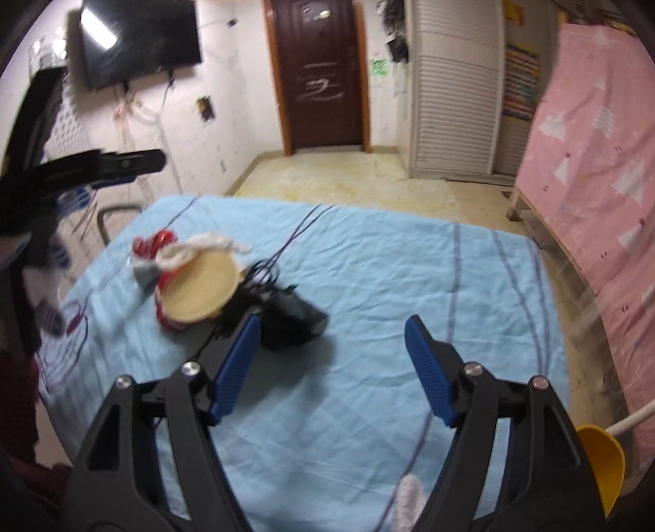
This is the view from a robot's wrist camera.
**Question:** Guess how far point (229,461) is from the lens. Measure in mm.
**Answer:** About 107 mm

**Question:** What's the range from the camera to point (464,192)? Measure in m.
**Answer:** About 1.756 m

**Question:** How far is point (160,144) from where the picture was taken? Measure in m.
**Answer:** About 1.053 m

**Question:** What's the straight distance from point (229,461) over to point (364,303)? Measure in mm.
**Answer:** About 152 mm

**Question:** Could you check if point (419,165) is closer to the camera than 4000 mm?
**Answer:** Yes

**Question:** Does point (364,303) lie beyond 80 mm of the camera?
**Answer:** Yes

